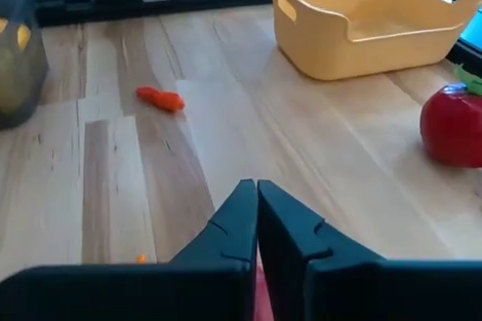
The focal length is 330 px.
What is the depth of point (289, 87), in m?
0.342
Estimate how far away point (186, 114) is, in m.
0.306
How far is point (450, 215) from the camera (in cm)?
22.7
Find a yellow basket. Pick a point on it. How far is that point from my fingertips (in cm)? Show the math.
Where the fingertips would meet: at (262, 194), depth ≈ 10.9 cm
Yellow basket: at (372, 13), depth ≈ 44.3 cm
Ahead = object depth − fingertip depth = 44.3 − 10.9 = 33.4 cm
Right of the fingertips ≈ 18.1 cm
Down from the fingertips ≈ -18.5 cm
Distance = √(ahead² + right² + down²) = √(33.4² + 18.1² + (-18.5)²) = 42.3 cm
